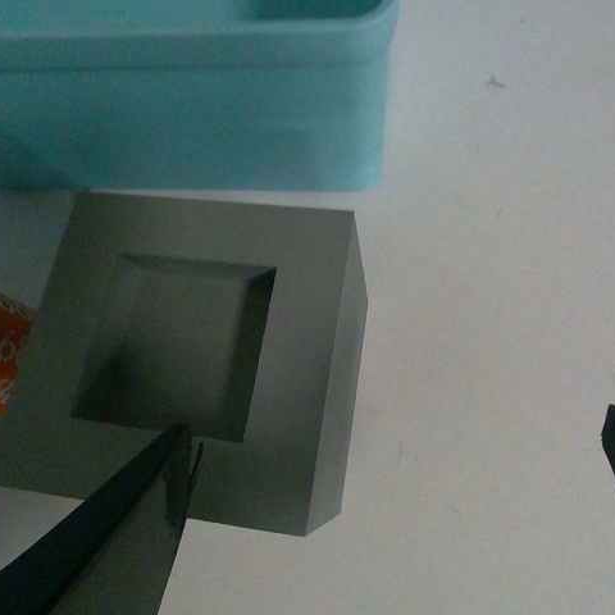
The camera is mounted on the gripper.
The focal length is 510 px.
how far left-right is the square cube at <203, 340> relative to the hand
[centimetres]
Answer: Left by 4.8 cm
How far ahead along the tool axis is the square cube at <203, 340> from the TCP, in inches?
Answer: 2.0 in
